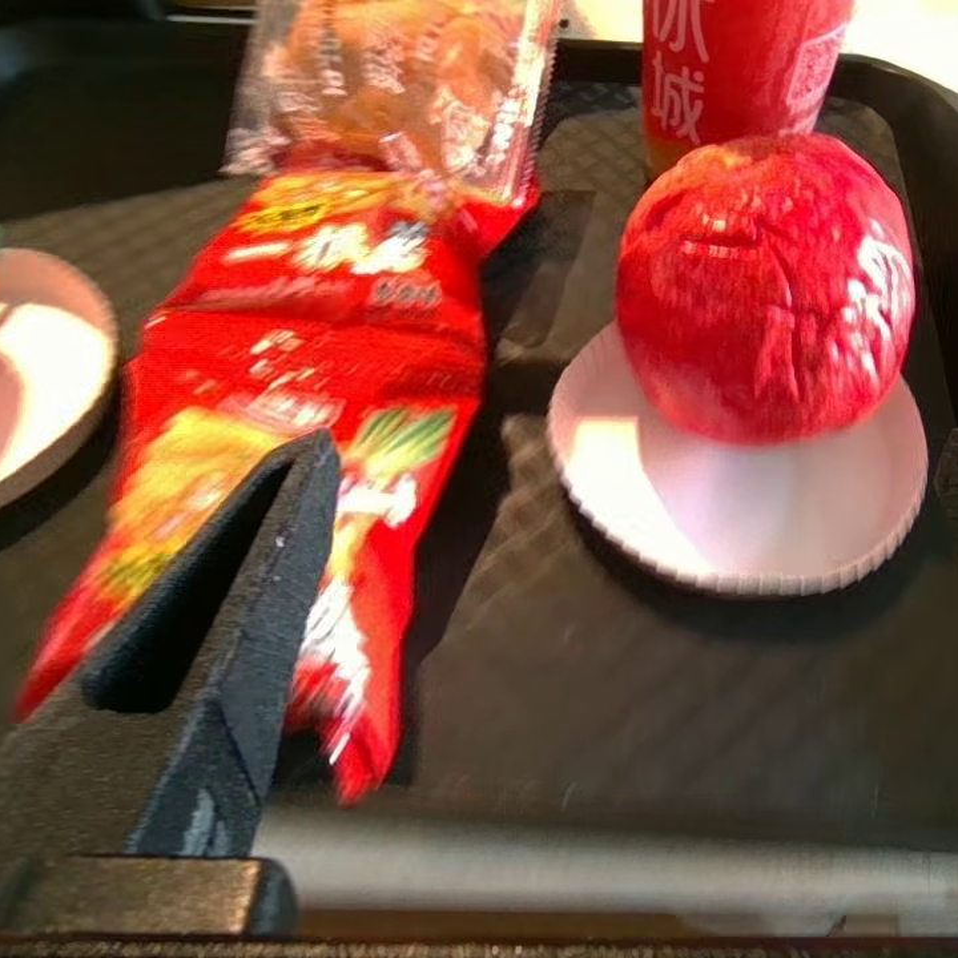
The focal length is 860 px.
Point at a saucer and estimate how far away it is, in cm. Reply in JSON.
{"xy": [736, 512], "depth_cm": 24.5}
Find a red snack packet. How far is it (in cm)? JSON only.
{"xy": [305, 387], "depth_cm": 22.4}
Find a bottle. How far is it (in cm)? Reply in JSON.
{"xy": [743, 68], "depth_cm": 25.5}
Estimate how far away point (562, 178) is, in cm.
33.0
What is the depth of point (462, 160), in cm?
28.5
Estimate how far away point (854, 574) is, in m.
0.229
